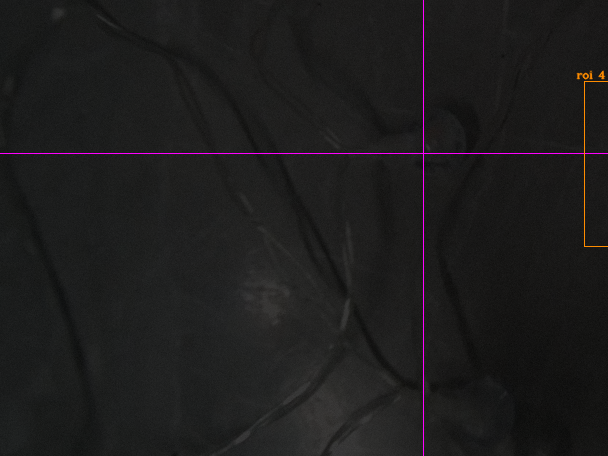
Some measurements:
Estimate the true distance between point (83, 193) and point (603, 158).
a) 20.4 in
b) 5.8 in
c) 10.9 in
b)
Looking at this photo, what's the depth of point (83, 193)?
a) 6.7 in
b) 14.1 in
a)
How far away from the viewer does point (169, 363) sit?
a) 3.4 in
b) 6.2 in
b)
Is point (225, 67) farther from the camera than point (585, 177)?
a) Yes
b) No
a)
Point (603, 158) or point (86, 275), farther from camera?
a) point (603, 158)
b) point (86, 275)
b)
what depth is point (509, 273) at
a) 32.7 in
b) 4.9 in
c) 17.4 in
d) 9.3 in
b)
